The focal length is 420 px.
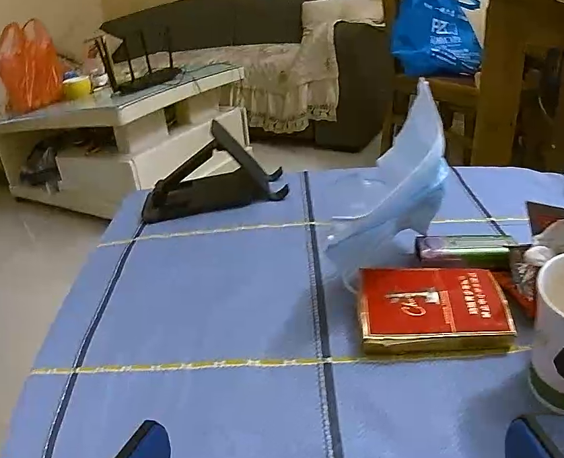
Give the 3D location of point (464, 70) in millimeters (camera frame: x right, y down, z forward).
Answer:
(583, -563, 1228)

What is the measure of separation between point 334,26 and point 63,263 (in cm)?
134.6

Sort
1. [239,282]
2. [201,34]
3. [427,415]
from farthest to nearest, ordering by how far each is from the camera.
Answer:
1. [201,34]
2. [239,282]
3. [427,415]

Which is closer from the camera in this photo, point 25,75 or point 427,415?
point 427,415

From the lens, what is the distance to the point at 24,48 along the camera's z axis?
141.9 cm

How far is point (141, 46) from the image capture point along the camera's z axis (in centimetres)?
275.0

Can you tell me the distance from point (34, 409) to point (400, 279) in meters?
0.254

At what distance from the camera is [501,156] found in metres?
0.872

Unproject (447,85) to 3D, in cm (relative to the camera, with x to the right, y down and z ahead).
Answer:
(47.9, -45.5, 112.9)

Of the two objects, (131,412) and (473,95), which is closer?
(131,412)

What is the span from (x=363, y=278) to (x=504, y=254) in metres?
0.114

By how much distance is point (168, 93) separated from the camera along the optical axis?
1.229 m

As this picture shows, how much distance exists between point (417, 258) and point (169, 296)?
188 mm

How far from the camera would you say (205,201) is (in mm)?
407

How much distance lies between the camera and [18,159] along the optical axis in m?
1.728

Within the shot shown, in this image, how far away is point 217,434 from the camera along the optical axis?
19.0cm

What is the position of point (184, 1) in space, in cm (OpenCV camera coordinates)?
(-72.1, -162.9, 254.5)

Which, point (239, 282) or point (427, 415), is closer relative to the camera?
point (427, 415)

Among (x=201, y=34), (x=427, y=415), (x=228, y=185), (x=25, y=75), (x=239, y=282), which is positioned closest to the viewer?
(x=427, y=415)

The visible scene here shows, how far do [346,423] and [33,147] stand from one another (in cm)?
203.8

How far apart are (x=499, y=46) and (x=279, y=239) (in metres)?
0.749

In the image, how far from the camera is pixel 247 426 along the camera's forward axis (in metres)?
0.192

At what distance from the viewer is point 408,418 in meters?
0.185
